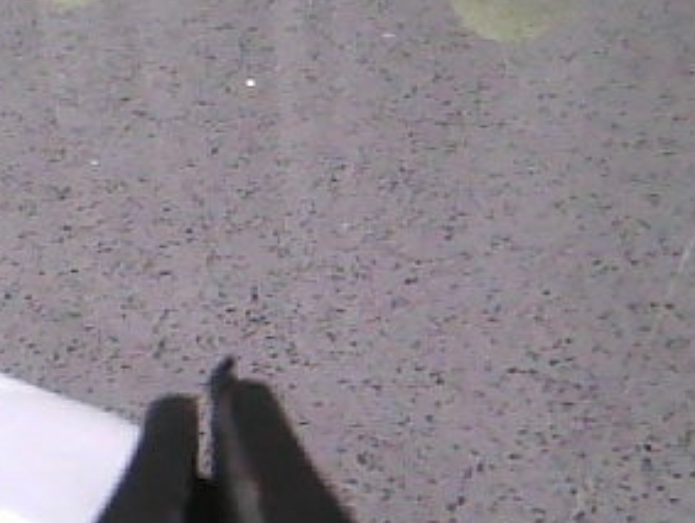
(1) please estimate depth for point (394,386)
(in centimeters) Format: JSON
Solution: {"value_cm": 37.6}
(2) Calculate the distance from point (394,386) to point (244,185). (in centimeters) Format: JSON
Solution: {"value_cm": 11.8}
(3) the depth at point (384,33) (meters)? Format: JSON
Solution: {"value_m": 0.556}
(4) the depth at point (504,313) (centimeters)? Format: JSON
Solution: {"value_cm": 40.3}
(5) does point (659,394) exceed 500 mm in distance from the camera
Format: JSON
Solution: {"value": false}
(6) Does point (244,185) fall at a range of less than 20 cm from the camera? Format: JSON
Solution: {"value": false}
